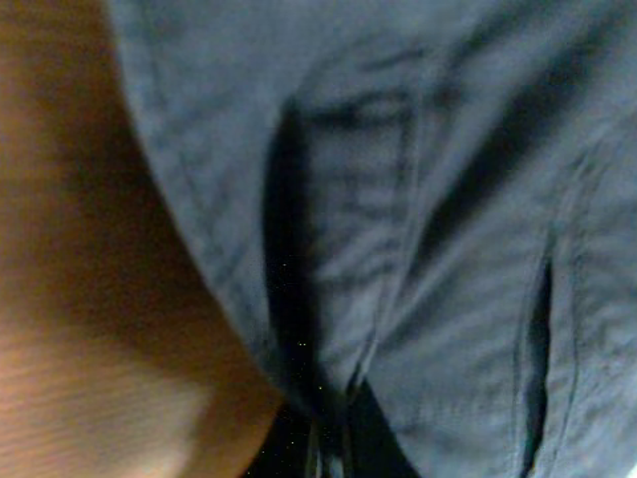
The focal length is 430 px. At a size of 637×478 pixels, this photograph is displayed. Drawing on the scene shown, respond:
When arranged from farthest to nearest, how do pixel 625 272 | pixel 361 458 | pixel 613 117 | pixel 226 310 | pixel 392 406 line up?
1. pixel 625 272
2. pixel 613 117
3. pixel 392 406
4. pixel 226 310
5. pixel 361 458

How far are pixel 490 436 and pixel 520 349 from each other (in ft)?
0.105

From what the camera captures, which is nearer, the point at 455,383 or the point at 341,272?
the point at 341,272

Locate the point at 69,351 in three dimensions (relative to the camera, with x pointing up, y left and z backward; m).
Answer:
(-0.019, 0.041, -0.073)

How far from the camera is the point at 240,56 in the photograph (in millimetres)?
73

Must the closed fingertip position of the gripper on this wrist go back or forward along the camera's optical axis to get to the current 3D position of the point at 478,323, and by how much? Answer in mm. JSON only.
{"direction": "forward", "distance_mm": 30}

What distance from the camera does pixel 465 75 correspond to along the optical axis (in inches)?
3.94

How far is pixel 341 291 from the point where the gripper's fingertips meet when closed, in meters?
0.023

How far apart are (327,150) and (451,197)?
0.130 ft

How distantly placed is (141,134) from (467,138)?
0.075m

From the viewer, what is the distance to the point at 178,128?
0.235 ft

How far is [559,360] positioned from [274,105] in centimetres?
14.4

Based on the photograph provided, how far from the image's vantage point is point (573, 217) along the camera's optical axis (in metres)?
0.139

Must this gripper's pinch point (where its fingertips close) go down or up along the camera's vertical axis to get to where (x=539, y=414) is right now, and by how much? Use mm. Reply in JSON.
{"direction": "down", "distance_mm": 34}

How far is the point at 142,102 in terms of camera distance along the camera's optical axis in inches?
2.64

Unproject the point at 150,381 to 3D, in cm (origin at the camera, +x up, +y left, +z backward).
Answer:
(-2.7, 3.2, -8.2)

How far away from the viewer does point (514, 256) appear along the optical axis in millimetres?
127

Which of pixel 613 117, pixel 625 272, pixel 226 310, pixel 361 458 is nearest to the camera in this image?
pixel 361 458

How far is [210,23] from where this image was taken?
0.224ft

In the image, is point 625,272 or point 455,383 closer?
point 455,383

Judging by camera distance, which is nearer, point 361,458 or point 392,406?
point 361,458

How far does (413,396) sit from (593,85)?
106mm

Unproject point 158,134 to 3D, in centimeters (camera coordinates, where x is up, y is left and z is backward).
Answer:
(1.7, 2.6, -7.0)

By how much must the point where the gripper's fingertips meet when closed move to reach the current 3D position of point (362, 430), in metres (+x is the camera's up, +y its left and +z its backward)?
(0.005, -0.004, 0.030)

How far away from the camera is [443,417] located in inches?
5.03

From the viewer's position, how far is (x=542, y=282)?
138 millimetres

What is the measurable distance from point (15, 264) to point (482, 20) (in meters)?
0.104
